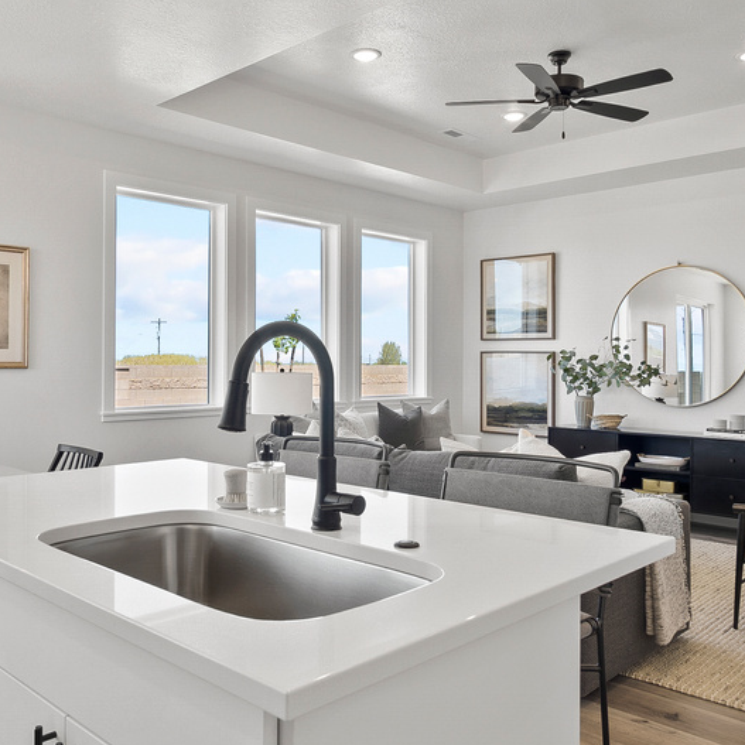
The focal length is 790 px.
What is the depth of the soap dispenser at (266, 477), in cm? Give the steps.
Endpoints: (265, 441), (265, 513)
Real span ≈ 15.2 cm
Apparent span = 513 - 441 = 72 px
Depth = focal length · real span / apparent span = 790 · 15.2 / 72 = 166.8 cm
